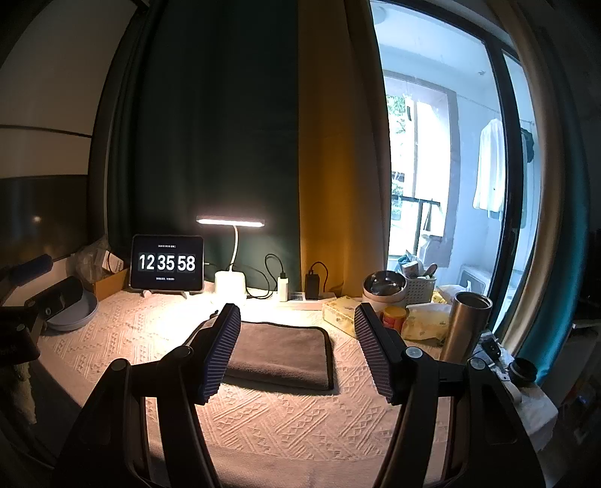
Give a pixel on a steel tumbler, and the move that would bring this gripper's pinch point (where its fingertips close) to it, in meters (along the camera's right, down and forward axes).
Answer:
[466, 327], offset (0.314, 0.117, 0.200)

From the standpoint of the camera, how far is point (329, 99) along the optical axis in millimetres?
549

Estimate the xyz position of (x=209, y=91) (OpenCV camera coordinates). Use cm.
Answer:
(-27.8, -48.3, 56.8)

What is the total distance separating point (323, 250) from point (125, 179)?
713mm

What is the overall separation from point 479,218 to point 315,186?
2163mm

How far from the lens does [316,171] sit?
24.68 inches

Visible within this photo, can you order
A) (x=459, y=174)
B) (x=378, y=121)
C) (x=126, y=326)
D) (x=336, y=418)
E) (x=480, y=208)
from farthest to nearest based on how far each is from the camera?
(x=459, y=174) > (x=480, y=208) > (x=378, y=121) > (x=126, y=326) > (x=336, y=418)

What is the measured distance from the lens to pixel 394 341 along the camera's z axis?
83mm

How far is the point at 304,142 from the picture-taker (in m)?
0.607

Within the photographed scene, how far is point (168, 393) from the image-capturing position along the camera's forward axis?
5.0 centimetres

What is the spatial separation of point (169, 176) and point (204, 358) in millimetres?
734

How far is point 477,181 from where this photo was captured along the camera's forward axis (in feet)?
4.799

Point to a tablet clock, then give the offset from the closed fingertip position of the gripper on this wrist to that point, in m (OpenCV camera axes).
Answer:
(167, 263), offset (-0.404, 0.019, 0.504)

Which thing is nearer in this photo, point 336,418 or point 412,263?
point 336,418

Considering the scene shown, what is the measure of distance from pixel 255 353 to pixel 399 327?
0.331m

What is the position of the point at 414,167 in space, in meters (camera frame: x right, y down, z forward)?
(1.245, -0.839, 2.164)

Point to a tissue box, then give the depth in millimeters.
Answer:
(340,311), 530 millimeters

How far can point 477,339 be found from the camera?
1.057ft

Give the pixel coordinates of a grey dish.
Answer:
(73, 315)

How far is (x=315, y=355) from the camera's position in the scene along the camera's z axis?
1.387 feet

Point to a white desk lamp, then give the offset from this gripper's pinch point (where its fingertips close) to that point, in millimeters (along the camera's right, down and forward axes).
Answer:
(230,285), offset (-198, 80, 516)

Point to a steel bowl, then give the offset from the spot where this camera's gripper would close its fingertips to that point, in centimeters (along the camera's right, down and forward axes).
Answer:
(384,283), offset (23.5, 6.7, 47.0)

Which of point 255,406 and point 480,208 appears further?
point 480,208
